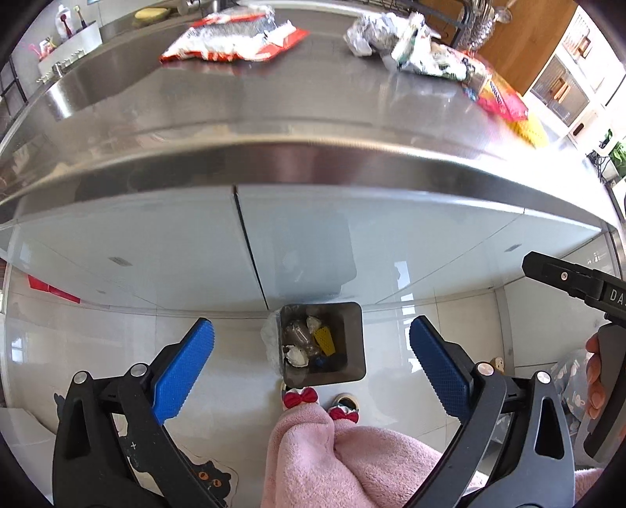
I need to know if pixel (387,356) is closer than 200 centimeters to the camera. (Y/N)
Y
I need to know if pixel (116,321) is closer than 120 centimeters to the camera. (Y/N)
Y
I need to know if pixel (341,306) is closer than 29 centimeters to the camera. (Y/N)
N
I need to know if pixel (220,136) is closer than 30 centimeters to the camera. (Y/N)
Y
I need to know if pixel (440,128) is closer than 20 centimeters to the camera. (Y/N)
Y
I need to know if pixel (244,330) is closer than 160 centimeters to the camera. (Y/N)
Y
